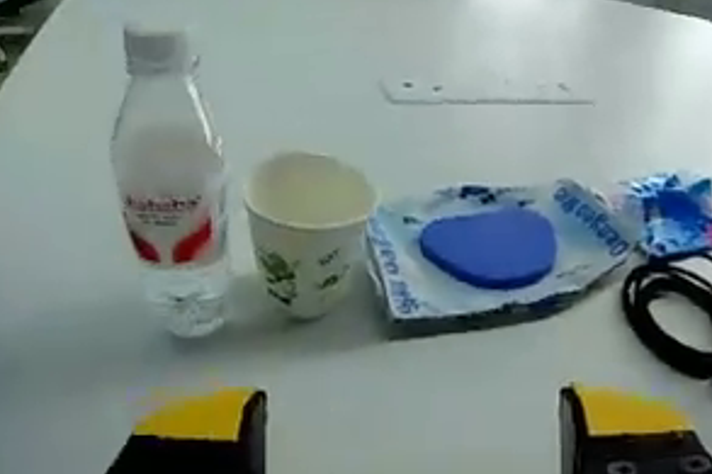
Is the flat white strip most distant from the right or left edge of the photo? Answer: left
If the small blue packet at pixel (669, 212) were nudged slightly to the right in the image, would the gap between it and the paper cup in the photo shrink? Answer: no
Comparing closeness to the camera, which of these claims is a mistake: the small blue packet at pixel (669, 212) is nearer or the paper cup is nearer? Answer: the small blue packet is nearer
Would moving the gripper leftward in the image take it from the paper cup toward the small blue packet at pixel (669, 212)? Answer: no
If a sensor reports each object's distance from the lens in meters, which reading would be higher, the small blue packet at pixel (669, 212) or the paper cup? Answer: the small blue packet
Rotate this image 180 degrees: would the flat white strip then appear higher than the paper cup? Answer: no
